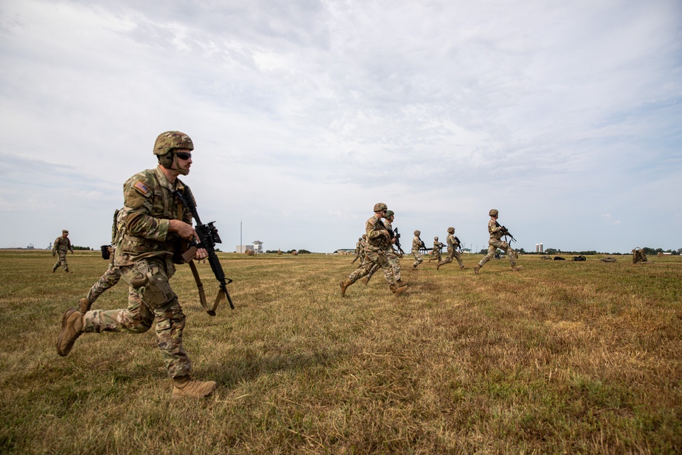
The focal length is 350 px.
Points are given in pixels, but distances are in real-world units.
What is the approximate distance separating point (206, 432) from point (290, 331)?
316 centimetres

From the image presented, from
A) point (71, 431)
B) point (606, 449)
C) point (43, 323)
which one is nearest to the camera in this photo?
point (606, 449)

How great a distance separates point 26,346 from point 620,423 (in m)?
7.10

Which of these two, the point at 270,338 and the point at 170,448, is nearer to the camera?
the point at 170,448

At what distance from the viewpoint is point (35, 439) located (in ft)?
8.61

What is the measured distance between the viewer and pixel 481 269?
17844mm

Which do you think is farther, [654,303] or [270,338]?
[654,303]

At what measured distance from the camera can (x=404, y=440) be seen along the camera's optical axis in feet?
8.32

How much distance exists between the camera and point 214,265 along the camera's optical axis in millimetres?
4094

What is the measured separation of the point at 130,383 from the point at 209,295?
690cm

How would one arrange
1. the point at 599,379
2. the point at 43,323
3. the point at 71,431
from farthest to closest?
the point at 43,323, the point at 599,379, the point at 71,431

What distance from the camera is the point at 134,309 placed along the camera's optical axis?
11.9 feet

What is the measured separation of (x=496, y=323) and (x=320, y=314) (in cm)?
325

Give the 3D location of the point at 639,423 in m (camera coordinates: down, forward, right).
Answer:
(1.44, 2.59, 2.19)

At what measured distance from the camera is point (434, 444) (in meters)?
2.46

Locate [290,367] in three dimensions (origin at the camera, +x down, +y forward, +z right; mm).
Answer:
(1628, 4121, -592)

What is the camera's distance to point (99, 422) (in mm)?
2896

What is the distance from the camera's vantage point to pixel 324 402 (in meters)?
3.19

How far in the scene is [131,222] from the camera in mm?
3426

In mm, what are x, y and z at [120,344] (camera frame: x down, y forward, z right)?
(1758, 5305, -3307)

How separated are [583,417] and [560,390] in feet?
1.55

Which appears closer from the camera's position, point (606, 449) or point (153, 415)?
point (606, 449)

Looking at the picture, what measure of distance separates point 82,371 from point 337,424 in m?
3.33
